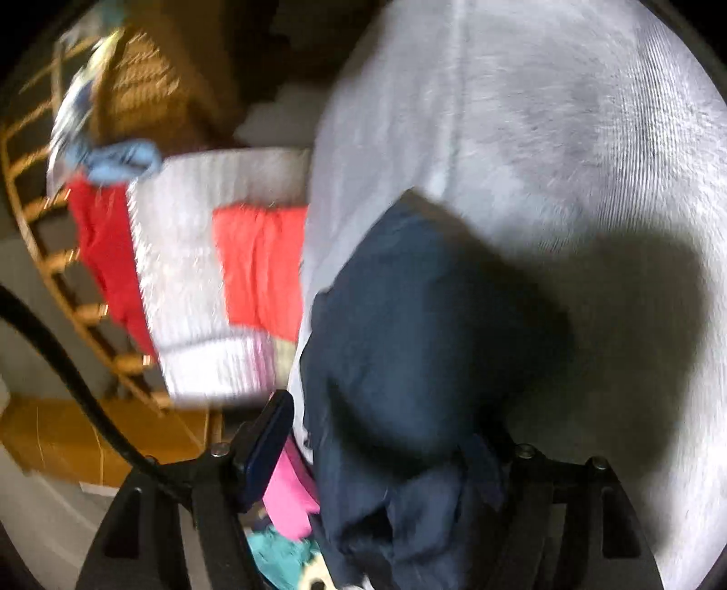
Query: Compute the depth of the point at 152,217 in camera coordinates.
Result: 63.6 centimetres
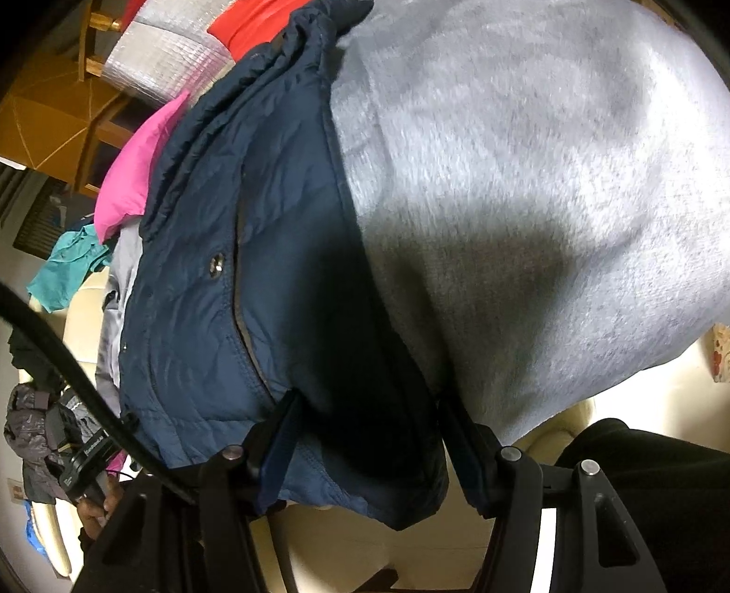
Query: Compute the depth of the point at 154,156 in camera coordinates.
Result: 52.1 centimetres
